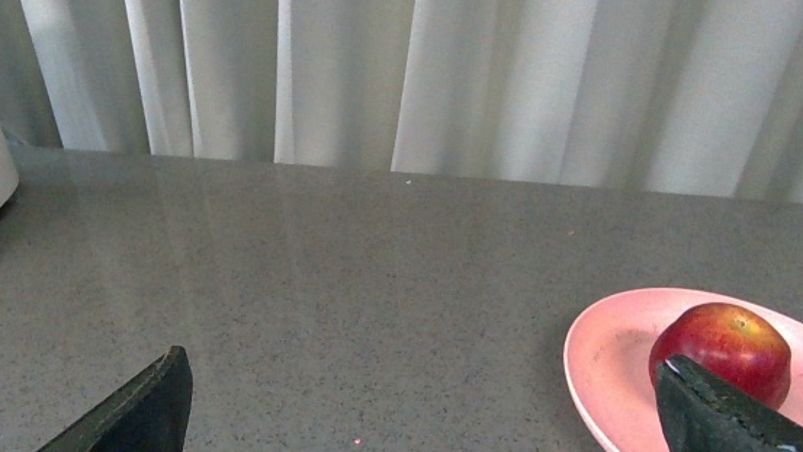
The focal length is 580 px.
best vertical move in the frame to get away from the plate @ <606, 380>: up
The correct sideways move for the gripper to line up with the plate @ <606, 380> is to the right.
The apple @ <722, 348> is out of line with the gripper, and to fix that it must be moved in the image to the left.
